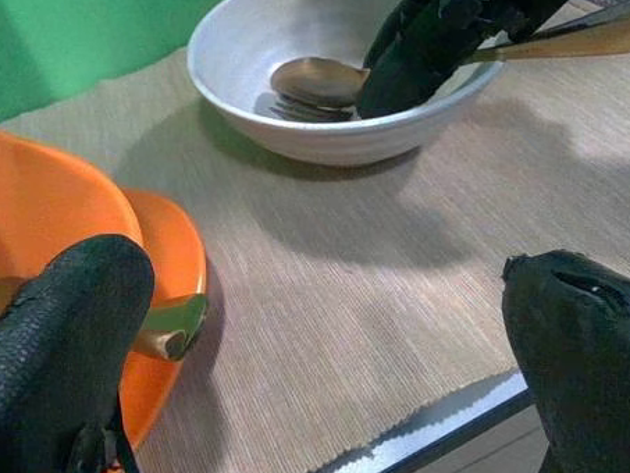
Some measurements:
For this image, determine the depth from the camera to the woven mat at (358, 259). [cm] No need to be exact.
25
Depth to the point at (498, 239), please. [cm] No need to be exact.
24
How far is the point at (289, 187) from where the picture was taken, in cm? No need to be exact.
29
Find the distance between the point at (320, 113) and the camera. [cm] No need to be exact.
31
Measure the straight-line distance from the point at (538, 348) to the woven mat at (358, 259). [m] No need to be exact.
0.16
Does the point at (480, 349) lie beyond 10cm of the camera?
Yes
